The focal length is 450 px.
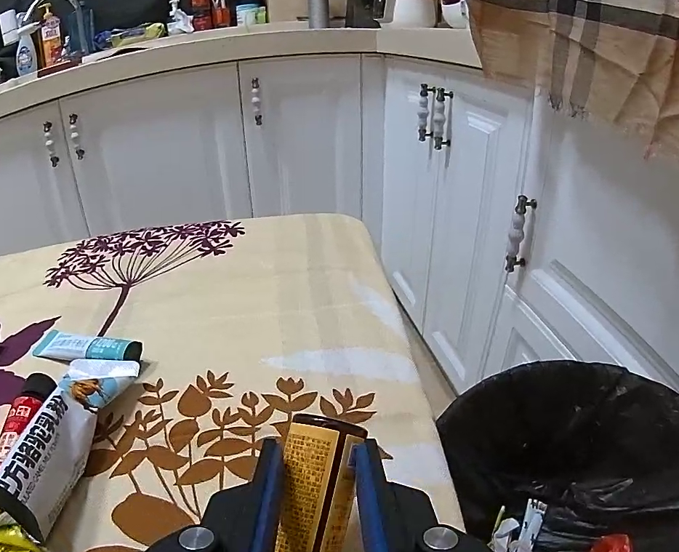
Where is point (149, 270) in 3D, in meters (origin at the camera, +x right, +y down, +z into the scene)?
(-0.138, -0.007, 0.306)

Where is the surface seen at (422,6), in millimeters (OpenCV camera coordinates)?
(233, -759, 1073)

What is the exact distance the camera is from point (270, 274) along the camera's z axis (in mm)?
293

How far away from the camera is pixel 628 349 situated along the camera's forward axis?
1.400ft

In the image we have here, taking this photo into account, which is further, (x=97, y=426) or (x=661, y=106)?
(x=661, y=106)

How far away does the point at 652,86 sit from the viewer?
0.28 metres

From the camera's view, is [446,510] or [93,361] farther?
[93,361]

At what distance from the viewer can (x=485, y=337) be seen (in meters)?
0.76

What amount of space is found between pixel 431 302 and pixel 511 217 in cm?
38.9

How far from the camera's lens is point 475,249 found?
75.9 cm

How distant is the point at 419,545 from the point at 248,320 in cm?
19.4

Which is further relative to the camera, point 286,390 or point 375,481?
point 286,390

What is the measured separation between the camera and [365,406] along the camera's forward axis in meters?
0.19

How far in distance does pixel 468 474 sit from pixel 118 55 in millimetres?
1025

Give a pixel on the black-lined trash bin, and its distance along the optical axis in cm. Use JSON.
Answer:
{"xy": [611, 478], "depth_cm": 31.1}

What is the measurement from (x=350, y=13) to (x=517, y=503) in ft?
4.77

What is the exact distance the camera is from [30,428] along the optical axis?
13.6 centimetres

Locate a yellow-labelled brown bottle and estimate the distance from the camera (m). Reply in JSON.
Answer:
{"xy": [312, 507], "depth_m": 0.107}

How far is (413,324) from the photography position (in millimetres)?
1179
